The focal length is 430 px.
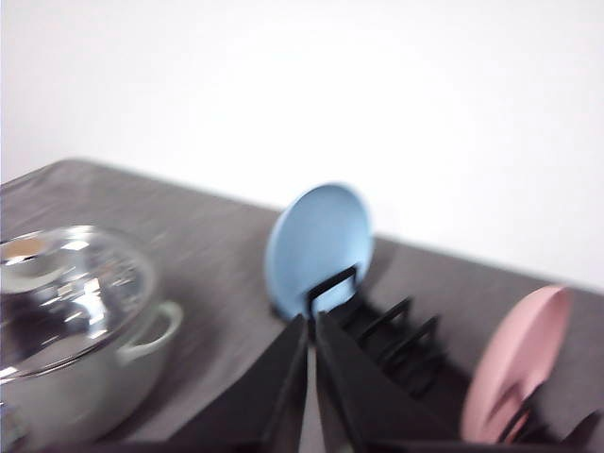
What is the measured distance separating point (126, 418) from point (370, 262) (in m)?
0.45

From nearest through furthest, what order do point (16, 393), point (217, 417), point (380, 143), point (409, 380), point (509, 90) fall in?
1. point (217, 417)
2. point (16, 393)
3. point (409, 380)
4. point (509, 90)
5. point (380, 143)

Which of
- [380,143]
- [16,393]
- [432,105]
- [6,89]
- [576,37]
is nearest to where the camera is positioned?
[16,393]

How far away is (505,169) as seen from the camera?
0.71 meters

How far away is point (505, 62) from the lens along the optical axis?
2.081 ft

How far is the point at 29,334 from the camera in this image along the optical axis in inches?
21.23

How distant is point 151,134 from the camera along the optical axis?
0.96 metres

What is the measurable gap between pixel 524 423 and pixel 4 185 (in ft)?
3.49

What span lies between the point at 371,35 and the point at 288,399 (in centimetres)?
70.0

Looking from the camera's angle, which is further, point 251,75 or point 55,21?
point 55,21

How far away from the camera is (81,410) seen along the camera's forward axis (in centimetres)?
41.3

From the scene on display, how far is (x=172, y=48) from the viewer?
835mm

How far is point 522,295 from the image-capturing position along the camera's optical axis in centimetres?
71.7

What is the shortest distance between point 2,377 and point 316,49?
2.065ft

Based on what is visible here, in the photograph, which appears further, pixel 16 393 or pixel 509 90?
pixel 509 90

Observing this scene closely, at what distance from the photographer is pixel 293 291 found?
60.3cm

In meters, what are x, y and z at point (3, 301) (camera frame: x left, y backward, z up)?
(0.377, -0.526, -0.094)

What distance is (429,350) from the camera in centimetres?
56.6

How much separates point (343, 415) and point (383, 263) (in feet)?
2.32

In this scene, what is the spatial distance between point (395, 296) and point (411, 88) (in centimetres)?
34.3

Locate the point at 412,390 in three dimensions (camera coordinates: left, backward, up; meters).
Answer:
(-0.126, -0.524, -0.202)

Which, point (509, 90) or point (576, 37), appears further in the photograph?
point (509, 90)

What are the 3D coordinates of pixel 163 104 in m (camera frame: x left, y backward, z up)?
(0.311, -0.909, 0.257)
